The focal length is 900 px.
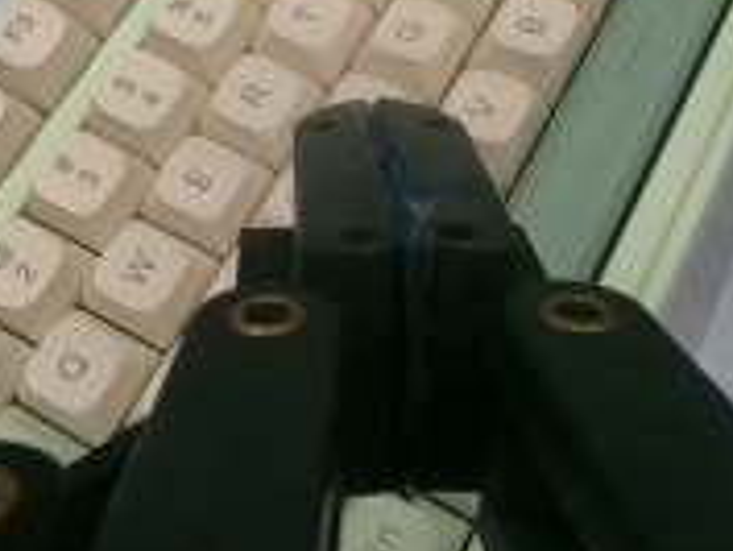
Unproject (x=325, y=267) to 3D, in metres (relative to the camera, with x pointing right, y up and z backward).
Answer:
(-0.004, 0.001, -0.085)

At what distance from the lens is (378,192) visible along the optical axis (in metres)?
0.10

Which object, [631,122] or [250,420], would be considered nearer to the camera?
[250,420]

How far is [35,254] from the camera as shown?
14.8cm

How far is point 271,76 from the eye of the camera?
6.28 inches

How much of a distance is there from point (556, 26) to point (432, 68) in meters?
0.02

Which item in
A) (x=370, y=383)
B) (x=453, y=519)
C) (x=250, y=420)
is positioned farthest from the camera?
(x=453, y=519)

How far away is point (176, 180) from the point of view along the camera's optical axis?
0.15 metres

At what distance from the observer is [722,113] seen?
0.16 m

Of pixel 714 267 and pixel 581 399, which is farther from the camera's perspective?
pixel 714 267

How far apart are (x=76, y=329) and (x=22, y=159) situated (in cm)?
3.8

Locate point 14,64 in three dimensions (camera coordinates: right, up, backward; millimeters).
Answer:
(-65, 39, -160)

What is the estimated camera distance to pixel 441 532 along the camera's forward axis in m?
0.13

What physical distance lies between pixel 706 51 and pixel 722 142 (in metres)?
0.02

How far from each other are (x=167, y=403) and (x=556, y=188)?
96 mm

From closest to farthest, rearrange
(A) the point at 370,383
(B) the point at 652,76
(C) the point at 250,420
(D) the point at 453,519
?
1. (C) the point at 250,420
2. (A) the point at 370,383
3. (D) the point at 453,519
4. (B) the point at 652,76

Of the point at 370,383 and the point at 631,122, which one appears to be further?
the point at 631,122

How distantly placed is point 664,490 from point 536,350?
1.8 cm

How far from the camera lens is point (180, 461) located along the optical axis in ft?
0.20

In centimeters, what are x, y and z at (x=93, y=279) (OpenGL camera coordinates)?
(-4.6, -0.1, -14.7)

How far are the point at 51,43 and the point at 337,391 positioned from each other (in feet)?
0.39

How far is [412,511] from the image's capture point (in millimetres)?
130

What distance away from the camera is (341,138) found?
0.11 meters
